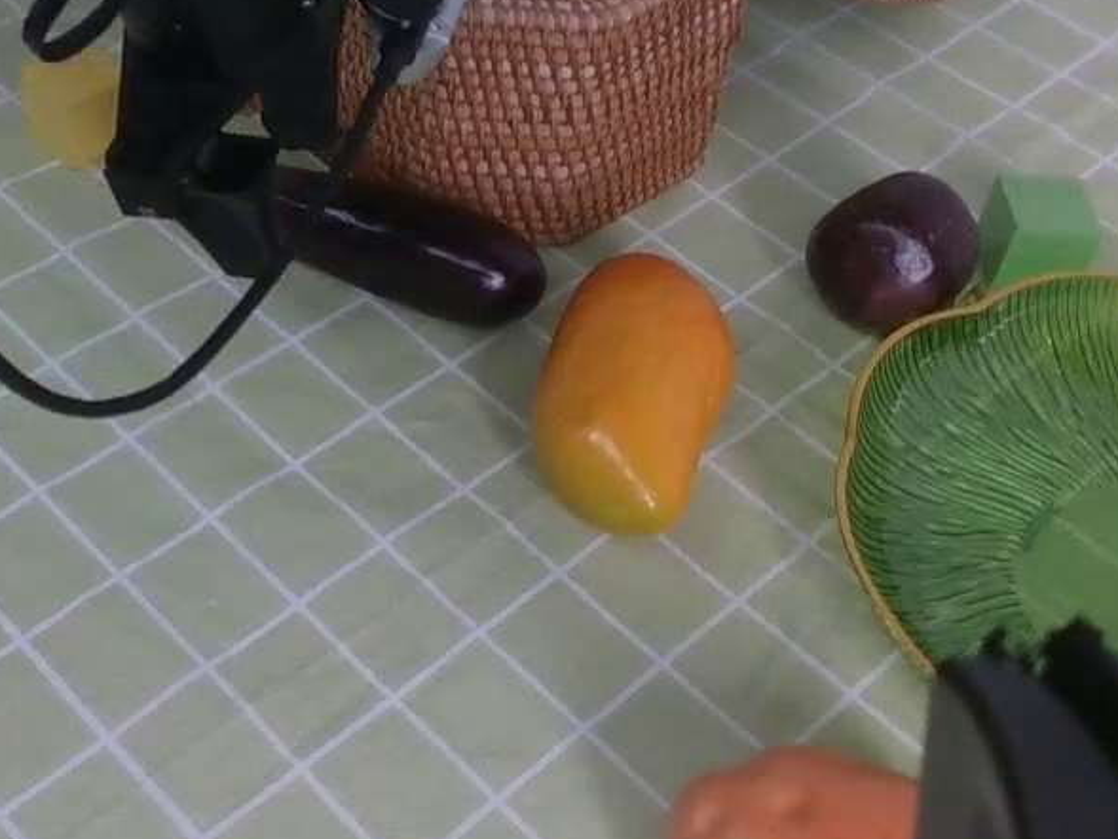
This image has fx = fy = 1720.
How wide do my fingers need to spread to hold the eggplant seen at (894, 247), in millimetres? approximately 64 millimetres
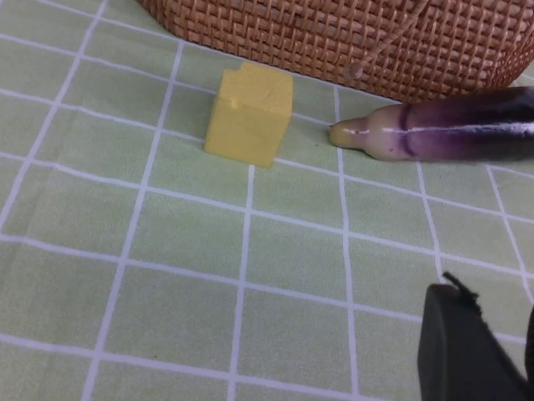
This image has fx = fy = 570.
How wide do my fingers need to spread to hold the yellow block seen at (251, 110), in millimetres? approximately 35 millimetres
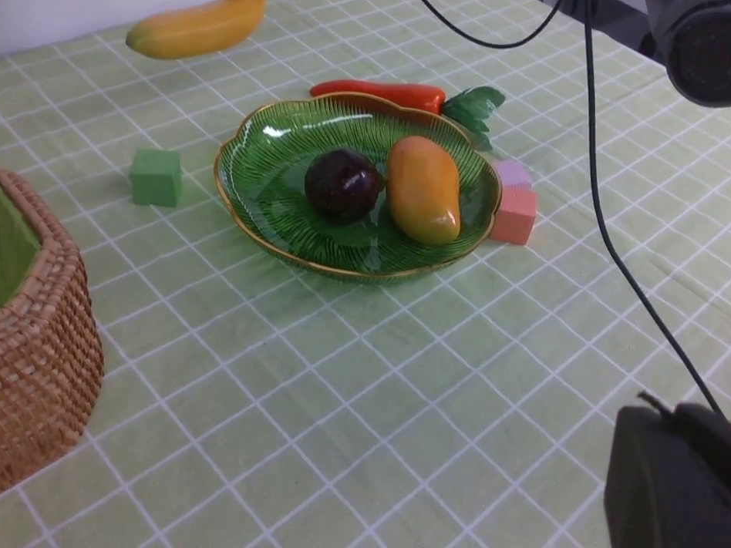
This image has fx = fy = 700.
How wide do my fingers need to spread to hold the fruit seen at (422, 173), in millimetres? approximately 59 millimetres
